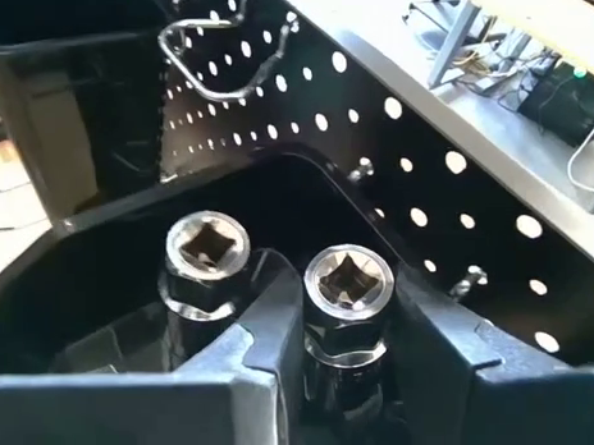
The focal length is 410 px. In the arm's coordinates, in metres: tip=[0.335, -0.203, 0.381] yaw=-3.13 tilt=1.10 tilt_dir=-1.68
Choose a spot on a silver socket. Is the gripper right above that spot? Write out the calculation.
Silver socket: pixel (348, 292)
Where the gripper would land: (348, 287)
Gap right in the picture ≈ -0.003 m
Gap up in the picture ≈ -0.009 m
Picture right, in the arm's axes = (cos(yaw), sin(yaw)) = (cos(-3.13), sin(-3.13)) = (-1.000, -0.012)
Picture up, in the arm's axes = (-sin(yaw), cos(yaw)) = (0.012, -1.000)
Move = gap right * picture right + gap up * picture up = -0.003 * (-1.000, -0.012) + (-0.009) * (0.012, -1.000) = (0.003, 0.009) m
Goal = tip + move = (0.335, -0.203) + (0.003, 0.009) = (0.338, -0.194) m
Length of the move = sqrt(0.003^2 + 0.009^2) = 0.009 m
Lined up (within 0.02 m)? 0.009 < 0.02, so yes
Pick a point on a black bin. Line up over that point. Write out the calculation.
Black bin: pixel (58, 279)
Where the gripper would land: (348, 287)
Gap right in the picture ≈ -0.077 m
Gap up in the picture ≈ 0.004 m
Picture right, in the arm's axes = (cos(yaw), sin(yaw)) = (cos(-3.13), sin(-3.13)) = (-1.000, -0.012)
Picture up, in the arm's axes = (-sin(yaw), cos(yaw)) = (0.012, -1.000)
Move = gap right * picture right + gap up * picture up = -0.077 * (-1.000, -0.012) + 0.004 * (0.012, -1.000) = (0.077, -0.003) m
Goal = tip + move = (0.335, -0.203) + (0.077, -0.003) = (0.412, -0.206) m
Length of the move = sqrt(0.077^2 + (-0.003)^2) = 0.077 m
Lined up already (within 0.02 m)? 0.077 >= 0.02, so no
